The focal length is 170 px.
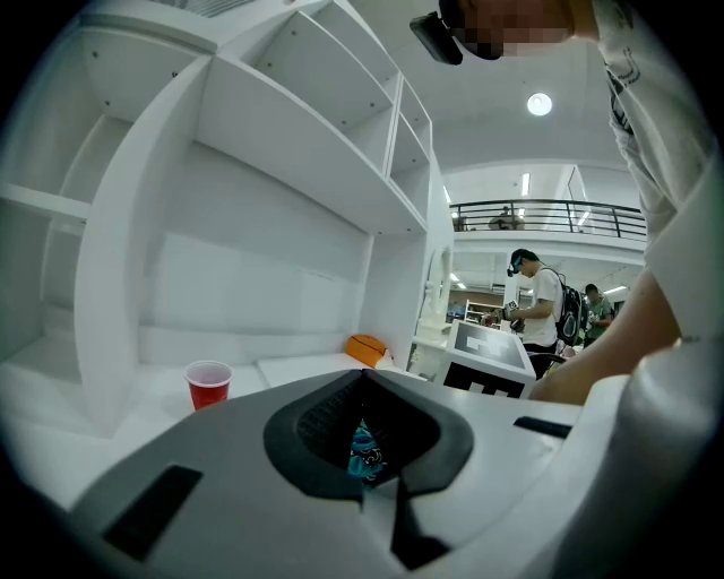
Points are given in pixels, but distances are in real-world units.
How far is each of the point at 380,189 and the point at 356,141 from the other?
0.236 m

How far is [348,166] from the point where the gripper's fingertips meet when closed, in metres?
0.397

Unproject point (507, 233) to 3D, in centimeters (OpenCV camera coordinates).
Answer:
(342.7, -131.4, 320.4)

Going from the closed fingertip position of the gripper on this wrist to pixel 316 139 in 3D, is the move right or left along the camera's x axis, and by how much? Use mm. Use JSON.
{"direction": "left", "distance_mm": 95}

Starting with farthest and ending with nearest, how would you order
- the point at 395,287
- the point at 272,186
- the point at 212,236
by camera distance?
the point at 395,287, the point at 272,186, the point at 212,236

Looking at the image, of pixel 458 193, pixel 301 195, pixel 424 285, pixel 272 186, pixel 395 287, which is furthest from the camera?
pixel 458 193

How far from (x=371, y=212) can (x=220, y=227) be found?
1.413 feet

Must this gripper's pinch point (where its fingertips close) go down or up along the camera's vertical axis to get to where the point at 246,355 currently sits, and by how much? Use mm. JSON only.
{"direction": "down", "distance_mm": 122}

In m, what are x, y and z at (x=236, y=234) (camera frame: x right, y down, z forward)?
(-0.303, -0.134, 0.354)

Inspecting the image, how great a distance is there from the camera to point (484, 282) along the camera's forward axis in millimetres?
4500

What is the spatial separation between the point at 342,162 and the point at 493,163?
18.904 ft

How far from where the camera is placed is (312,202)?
0.502m

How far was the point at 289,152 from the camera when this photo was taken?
296mm

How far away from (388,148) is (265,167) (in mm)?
323

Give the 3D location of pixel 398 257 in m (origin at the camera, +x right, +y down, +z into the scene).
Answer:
(0.147, -0.126, 0.656)

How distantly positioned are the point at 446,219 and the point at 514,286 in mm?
2841

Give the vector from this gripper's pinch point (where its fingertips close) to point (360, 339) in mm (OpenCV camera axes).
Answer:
(-12, 135, 511)

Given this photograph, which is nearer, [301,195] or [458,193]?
[301,195]

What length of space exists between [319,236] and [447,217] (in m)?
1.762

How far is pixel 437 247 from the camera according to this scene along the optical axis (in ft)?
4.808

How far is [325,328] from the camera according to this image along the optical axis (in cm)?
59.9

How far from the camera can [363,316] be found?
2.373ft

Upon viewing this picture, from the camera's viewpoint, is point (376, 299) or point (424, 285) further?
point (424, 285)

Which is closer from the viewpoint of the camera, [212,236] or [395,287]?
[212,236]

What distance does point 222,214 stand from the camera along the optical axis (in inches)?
12.57

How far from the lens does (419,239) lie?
61.1 cm

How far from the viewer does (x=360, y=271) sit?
0.709m
